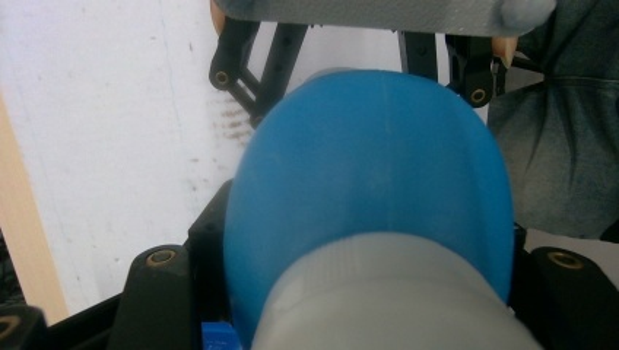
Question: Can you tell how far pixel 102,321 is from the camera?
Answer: 7.3cm.

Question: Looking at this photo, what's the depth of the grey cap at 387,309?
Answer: 4.9cm.

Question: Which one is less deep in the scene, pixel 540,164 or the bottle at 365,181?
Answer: The bottle at 365,181.

